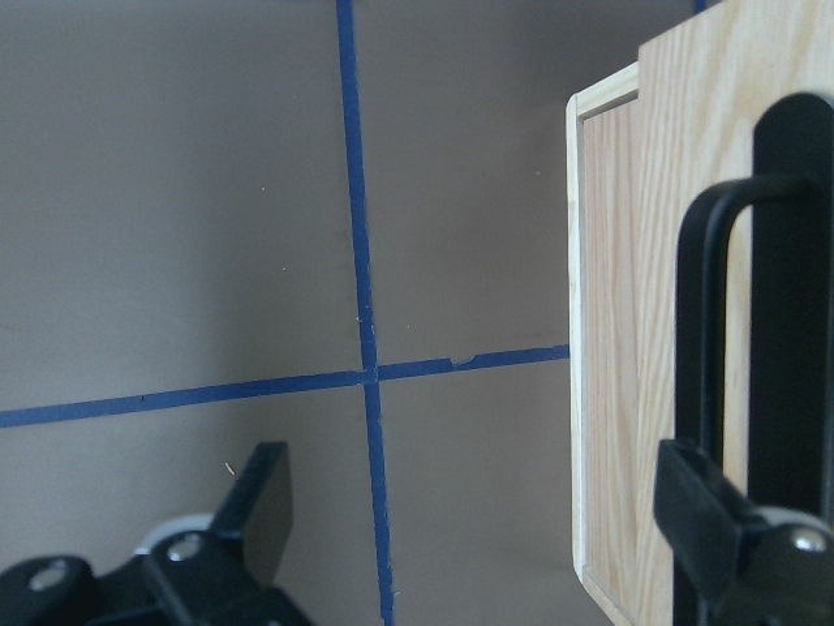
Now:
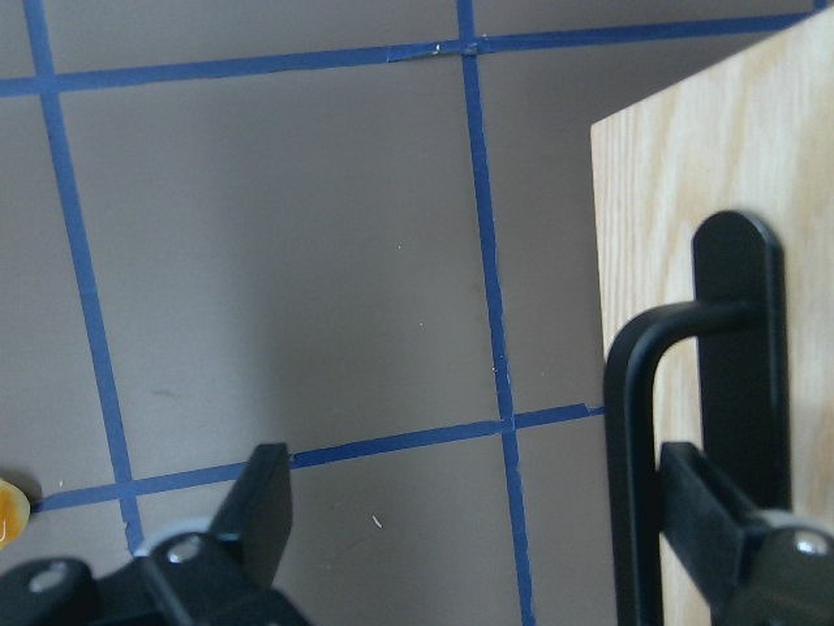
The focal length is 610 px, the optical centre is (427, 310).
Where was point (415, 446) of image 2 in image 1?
[273, 393]
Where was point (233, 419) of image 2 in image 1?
[78, 355]
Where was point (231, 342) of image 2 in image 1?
[77, 274]
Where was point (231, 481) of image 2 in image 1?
[73, 421]
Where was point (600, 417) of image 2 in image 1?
[466, 373]
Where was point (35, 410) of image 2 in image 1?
out of view
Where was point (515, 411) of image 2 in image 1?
[379, 362]
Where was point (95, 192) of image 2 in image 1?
out of view
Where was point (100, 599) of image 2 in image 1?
on the gripper
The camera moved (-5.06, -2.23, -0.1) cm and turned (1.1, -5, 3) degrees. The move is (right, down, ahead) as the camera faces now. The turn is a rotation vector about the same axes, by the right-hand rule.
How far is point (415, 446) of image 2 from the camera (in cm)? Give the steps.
In image 1: (273, 393)
Lens distortion: small
Without the rotation = (273, 393) rotated by (-1.1, 5, -3) degrees = (333, 410)
Shift in x = 333 - 415 = -82 px
Pixels from centre = 333 - 427 = -94 px
Depth = (focal length × move right - pixels from centre × move ahead) / shift = (610 × (-5.06) - (-94) × (-0.1)) / (-82) = (-3086.6 - 9.4) / (-82) = -3096 / (-82) = 37.8 cm
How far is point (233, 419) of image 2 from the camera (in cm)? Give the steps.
In image 1: (78, 355)
Lens distortion: small
Without the rotation = (78, 355) rotated by (-1.1, 5, -3) degrees = (148, 381)
Shift in x = 148 - 233 = -85 px
Pixels from centre = 148 - 427 = -279 px
Depth = (focal length × move right - pixels from centre × move ahead) / shift = (610 × (-5.06) - (-279) × (-0.1)) / (-85) = (-3086.6 - 27.9) / (-85) = -3114.5 / (-85) = 36.6 cm
